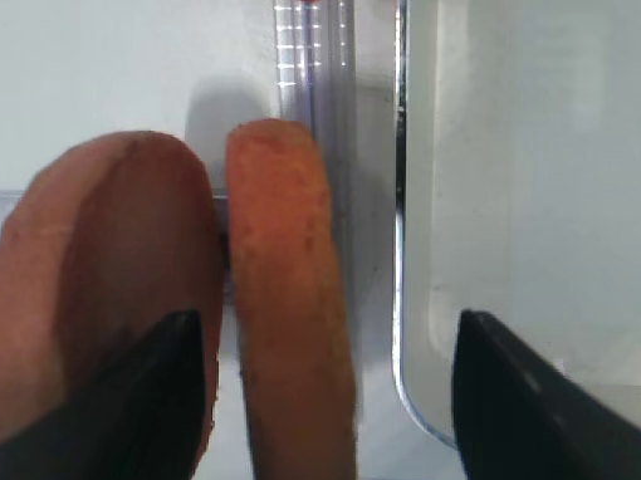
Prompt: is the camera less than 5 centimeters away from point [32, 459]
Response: nope

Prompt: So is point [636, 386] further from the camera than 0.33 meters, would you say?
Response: nope

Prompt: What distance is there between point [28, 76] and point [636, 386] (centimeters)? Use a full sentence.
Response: The distance separating point [28, 76] and point [636, 386] is roughly 20.6 centimeters.

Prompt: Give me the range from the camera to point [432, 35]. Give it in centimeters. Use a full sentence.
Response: From the viewpoint of this photo, point [432, 35] is 16.0 centimeters away.

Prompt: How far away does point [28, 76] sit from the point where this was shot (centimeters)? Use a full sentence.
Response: Measured from the camera, point [28, 76] is 18.1 centimeters away.

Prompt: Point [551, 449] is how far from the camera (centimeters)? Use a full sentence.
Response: The range from the camera to point [551, 449] is 7.6 centimeters.

